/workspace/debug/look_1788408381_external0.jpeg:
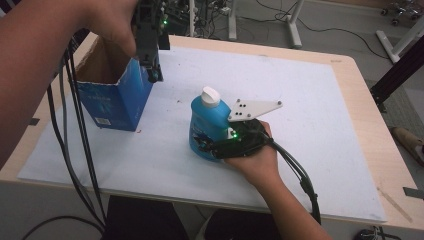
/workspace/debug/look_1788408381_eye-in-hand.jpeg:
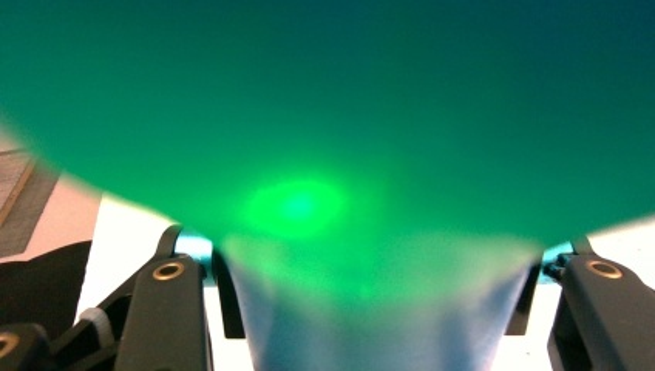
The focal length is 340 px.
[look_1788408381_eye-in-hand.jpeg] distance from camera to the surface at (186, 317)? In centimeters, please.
5.5 centimeters
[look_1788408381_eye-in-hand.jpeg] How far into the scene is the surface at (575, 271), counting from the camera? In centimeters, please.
6.6 centimeters
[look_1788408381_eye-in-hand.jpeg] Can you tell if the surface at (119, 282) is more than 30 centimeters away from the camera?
No
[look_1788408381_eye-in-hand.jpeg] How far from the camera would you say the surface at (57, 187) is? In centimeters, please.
120.9 centimeters
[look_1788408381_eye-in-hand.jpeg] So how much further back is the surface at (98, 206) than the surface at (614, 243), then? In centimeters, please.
96.6 centimeters
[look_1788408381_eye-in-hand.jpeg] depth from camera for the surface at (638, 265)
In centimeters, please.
15.8 centimeters
